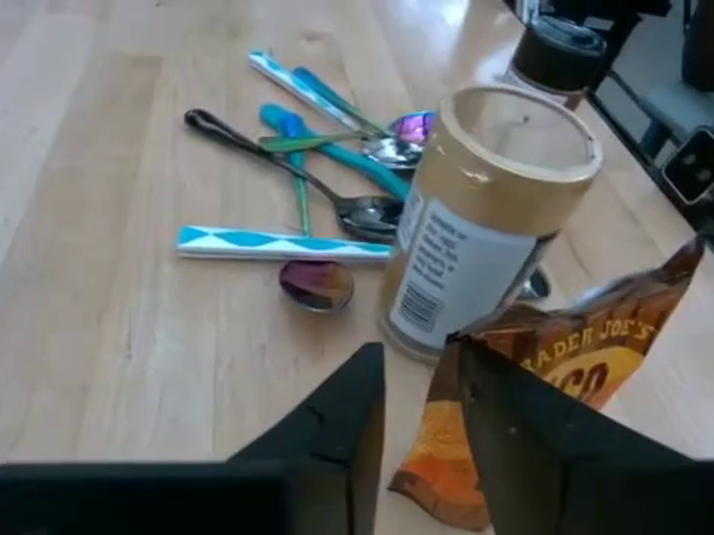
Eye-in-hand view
> Relative to the camera, is the spot at pixel <625, 287> nearer than the spot at pixel <552, 92>?
1. No
2. Yes
2
> distance camera the spot at pixel <460, 294>
1. 18.2 centimeters
2. 29.2 centimeters
1
> Give me the range from the camera to the spot at pixel <653, 216>.
1. 33.4 centimeters
2. 18.2 centimeters
1
> The spot at pixel <507, 265> vs the spot at pixel <555, 397>: is the first one nearer the camera?
1. No
2. Yes
1
> how far apart the spot at pixel <625, 287> and the spot at pixel <653, 216>
1. 12.9 centimeters
2. 6.4 centimeters
3. 25.8 centimeters
3
> For this image, determine the depth of the spot at pixel <548, 210>.
1. 15.0 centimeters
2. 22.3 centimeters
1
> The spot at pixel <552, 92> and the spot at pixel <507, 265>: distance?
1. 13.6 centimeters
2. 22.3 centimeters
3. 36.4 centimeters
1
